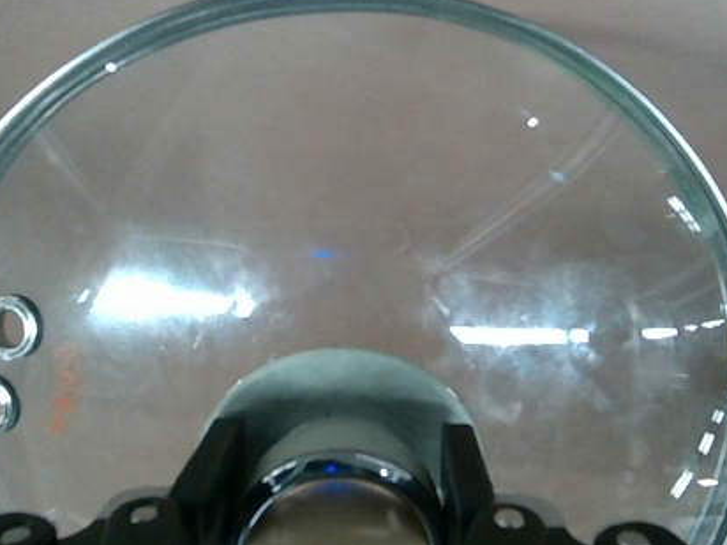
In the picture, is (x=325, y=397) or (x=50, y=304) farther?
(x=50, y=304)

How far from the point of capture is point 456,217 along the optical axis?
333 millimetres

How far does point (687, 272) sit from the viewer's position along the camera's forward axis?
1.046 feet

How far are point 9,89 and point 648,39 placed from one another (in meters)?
0.327

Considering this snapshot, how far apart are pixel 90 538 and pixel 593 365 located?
10.24 inches

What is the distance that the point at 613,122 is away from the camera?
31.5cm

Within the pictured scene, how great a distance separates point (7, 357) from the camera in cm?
21.9

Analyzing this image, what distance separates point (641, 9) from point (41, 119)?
271 millimetres

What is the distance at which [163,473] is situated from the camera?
0.992ft

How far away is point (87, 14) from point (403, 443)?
29.0 centimetres

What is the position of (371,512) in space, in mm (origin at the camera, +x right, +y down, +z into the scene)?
(2, 46, 135)

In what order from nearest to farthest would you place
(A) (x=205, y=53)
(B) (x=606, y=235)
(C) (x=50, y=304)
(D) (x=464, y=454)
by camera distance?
(D) (x=464, y=454) < (C) (x=50, y=304) < (A) (x=205, y=53) < (B) (x=606, y=235)

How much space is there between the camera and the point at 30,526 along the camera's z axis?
11.4 centimetres

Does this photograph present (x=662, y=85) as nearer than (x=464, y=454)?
No

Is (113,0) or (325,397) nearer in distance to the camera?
(325,397)

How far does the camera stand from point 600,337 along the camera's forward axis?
32.6cm

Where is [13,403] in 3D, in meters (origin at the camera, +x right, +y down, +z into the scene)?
(-0.111, 0.041, 0.223)

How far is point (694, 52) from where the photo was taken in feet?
1.053

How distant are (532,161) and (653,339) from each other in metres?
0.102

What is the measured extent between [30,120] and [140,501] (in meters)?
0.110

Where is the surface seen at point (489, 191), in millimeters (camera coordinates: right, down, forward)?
(62, -40, 330)

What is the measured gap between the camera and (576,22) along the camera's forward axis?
0.320 metres

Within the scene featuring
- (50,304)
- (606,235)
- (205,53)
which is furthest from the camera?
(606,235)
